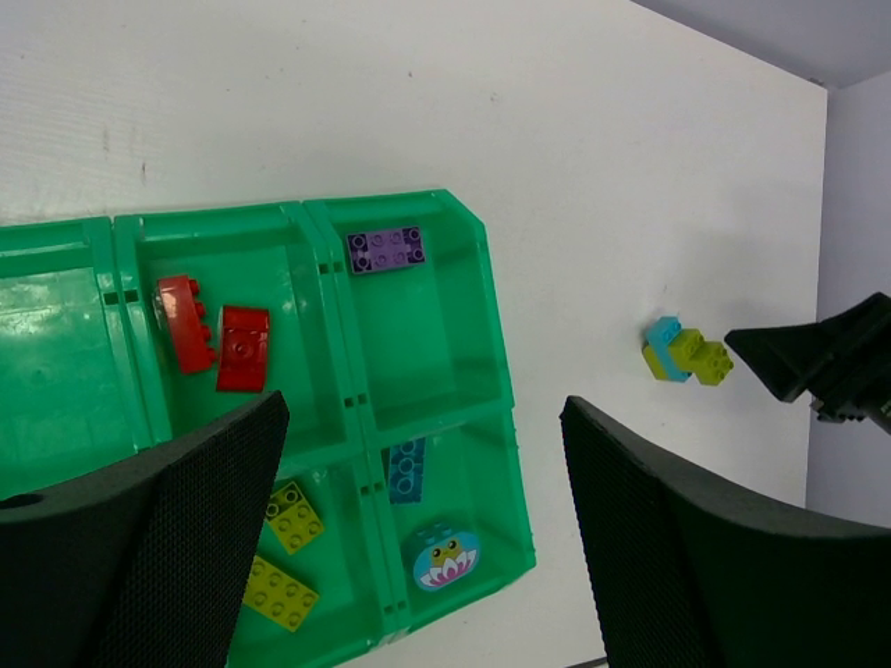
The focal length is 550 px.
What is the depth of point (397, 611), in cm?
38.3
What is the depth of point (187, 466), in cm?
9.5
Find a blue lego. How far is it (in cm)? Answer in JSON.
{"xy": [407, 458], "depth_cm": 44.3}
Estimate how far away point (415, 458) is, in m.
0.451
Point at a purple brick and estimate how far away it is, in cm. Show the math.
Pixel: (382, 249)
Edge pixels: (383, 229), (389, 269)
Span in the image = √((389 - 383)² + (269 - 229)²) = 40 px
Real span ≈ 3.2 cm
Depth = focal length × real span / span in the image = 550 × 3.2 / 40 = 44.0 cm
